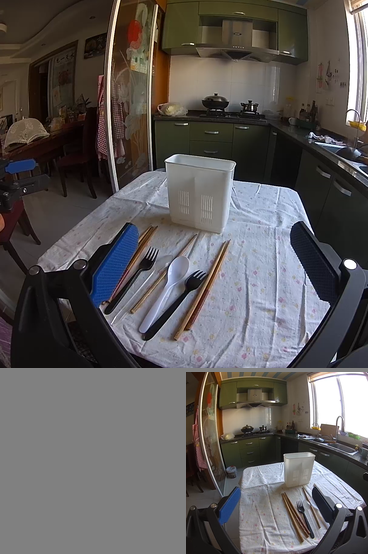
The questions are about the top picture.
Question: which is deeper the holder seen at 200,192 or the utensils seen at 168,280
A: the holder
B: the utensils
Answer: A: the holder

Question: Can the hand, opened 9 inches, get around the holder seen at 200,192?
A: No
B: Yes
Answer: B: Yes

